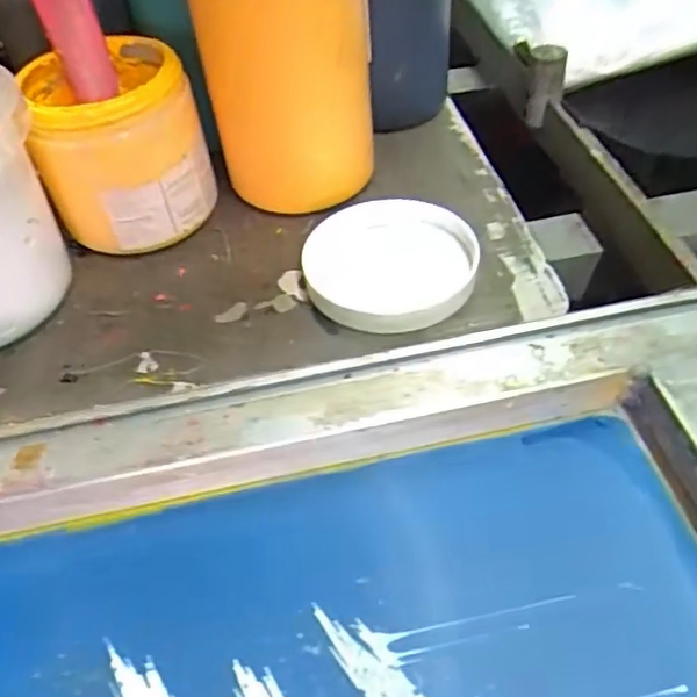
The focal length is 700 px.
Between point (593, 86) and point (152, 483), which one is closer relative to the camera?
point (152, 483)

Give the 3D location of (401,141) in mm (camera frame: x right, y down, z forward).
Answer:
(37, -146, 491)

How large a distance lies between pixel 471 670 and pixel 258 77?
38.3 centimetres

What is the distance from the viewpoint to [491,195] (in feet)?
1.416

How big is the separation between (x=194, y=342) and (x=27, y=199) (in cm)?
10.7

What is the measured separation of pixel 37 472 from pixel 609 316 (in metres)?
0.257

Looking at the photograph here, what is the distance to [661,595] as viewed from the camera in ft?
0.832

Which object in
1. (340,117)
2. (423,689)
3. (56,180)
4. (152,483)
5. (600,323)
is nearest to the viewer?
(423,689)

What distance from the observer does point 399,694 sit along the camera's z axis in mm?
239

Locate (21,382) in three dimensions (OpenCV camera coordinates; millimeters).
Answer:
(-166, 17, 353)

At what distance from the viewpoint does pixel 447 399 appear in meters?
0.293

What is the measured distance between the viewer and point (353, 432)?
28.8 centimetres

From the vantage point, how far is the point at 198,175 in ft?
1.332

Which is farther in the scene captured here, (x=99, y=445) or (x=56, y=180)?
(x=56, y=180)

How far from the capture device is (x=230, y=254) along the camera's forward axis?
40.9 centimetres

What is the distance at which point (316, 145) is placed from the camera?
55.1cm

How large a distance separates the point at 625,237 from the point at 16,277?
0.332 metres

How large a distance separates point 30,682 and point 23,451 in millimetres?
91

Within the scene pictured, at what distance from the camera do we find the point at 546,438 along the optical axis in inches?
11.98

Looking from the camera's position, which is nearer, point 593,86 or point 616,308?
point 616,308

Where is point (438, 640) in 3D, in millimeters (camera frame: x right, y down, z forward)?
(32, 105, 249)

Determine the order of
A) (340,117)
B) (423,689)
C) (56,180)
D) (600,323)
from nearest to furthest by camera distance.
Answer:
1. (423,689)
2. (600,323)
3. (56,180)
4. (340,117)

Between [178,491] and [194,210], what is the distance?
0.188m
